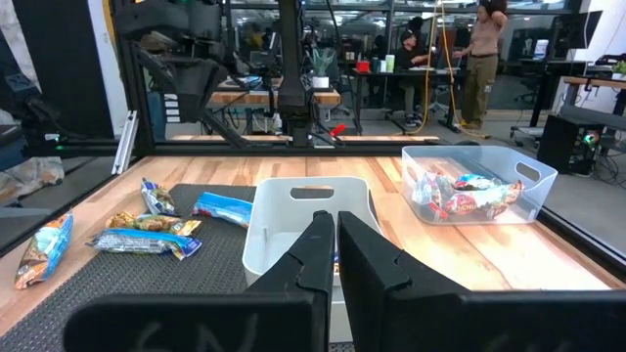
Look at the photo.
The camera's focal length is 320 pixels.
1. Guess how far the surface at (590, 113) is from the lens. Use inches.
117.0in.
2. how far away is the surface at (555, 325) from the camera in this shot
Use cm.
The depth is 3.6cm.
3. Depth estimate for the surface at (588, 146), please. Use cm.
It's 280.7cm away.
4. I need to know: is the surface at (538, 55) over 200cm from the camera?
Yep
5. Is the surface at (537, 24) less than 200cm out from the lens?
Nope
